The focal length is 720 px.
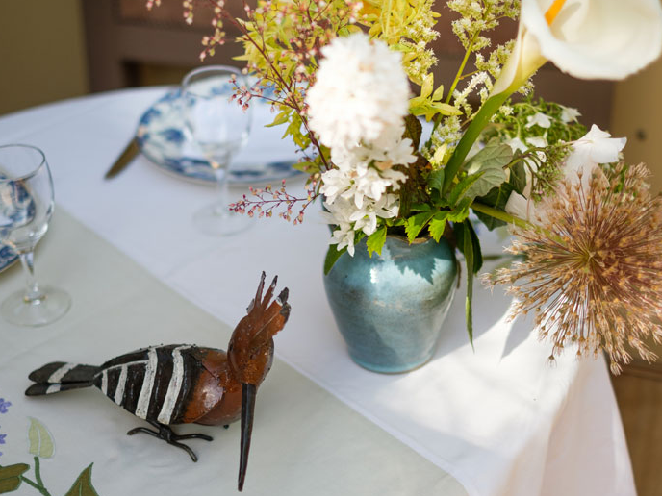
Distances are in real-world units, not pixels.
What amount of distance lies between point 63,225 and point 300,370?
460mm

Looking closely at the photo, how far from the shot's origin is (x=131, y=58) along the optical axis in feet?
7.04

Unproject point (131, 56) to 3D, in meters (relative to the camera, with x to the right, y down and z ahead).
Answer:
(-0.60, -0.58, 2.14)

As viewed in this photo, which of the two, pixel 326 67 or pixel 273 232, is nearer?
pixel 326 67

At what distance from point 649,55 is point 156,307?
0.61m

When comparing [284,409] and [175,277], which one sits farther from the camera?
[175,277]

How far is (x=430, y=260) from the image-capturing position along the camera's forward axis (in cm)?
71

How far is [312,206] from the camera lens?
1093 millimetres

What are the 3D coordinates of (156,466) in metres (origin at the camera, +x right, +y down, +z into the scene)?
(-0.17, 0.21, 0.68)

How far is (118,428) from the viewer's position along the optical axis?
0.72 m

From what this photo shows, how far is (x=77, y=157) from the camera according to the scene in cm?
119

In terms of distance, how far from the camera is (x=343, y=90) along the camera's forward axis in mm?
486

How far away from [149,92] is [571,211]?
98 centimetres

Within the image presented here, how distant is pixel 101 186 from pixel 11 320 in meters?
0.32

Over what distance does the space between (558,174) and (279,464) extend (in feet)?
1.28

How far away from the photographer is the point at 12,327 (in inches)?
33.5

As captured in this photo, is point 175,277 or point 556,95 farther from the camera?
point 556,95

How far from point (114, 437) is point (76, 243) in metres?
0.38

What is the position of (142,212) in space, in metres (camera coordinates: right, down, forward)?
(-0.28, -0.05, 1.07)

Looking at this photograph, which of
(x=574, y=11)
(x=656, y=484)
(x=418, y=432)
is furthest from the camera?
(x=656, y=484)

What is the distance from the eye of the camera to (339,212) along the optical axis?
65cm

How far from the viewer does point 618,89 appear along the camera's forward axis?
1.92 meters

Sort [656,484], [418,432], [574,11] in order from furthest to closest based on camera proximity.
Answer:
1. [656,484]
2. [418,432]
3. [574,11]
